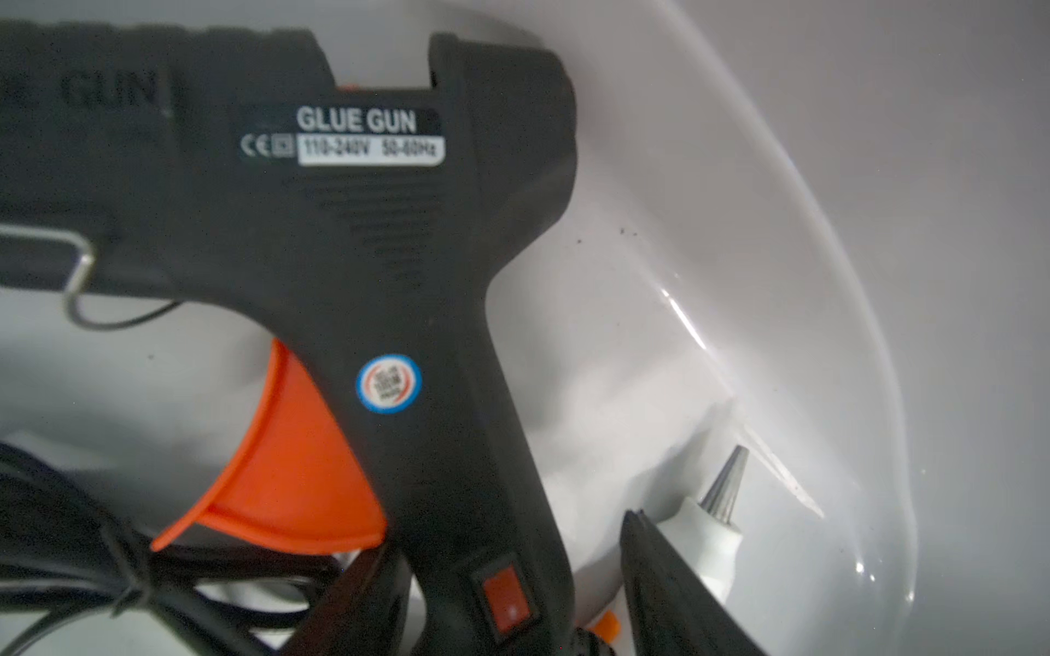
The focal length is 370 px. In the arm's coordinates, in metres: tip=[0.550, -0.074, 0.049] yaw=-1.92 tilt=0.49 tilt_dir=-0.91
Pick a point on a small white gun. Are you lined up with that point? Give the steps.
Small white gun: pixel (710, 534)
Spot straight below the gripper: (518, 533)
Offset right in the picture ≈ 0.066 m
Offset up in the picture ≈ -0.014 m
Picture right, in the arm's axes = (cos(yaw), sin(yaw)) = (cos(-1.92), sin(-1.92)) = (-0.342, -0.940)
Picture up, in the arm's axes = (-sin(yaw), cos(yaw)) = (0.940, -0.342)
Move = offset right · picture right + offset up · picture up = 0.066 · (-0.342, -0.940) + (-0.014) · (0.940, -0.342) = (-0.036, -0.057) m
New position = tip + move = (0.550, -0.074) + (-0.036, -0.057) = (0.514, -0.131) m
Length of the move = √((-0.036)² + (-0.057)²) = 0.067 m
Lined up (within 0.02 m)? 0.067 ≥ 0.02, so no
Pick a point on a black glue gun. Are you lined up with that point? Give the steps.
Black glue gun: pixel (364, 227)
Spot straight below the gripper: (518, 533)
Offset right in the picture ≈ -0.035 m
Offset up in the picture ≈ 0.068 m
Picture right, in the arm's axes = (cos(yaw), sin(yaw)) = (cos(-1.92), sin(-1.92)) = (-0.342, -0.940)
Picture up, in the arm's axes = (-sin(yaw), cos(yaw)) = (0.940, -0.342)
Move = offset right · picture right + offset up · picture up = -0.035 · (-0.342, -0.940) + 0.068 · (0.940, -0.342) = (0.076, 0.010) m
New position = tip + move = (0.550, -0.074) + (0.076, 0.010) = (0.626, -0.064) m
Length of the move = √(0.076² + 0.010²) = 0.077 m
Lined up (within 0.02 m)? 0.077 ≥ 0.02, so no
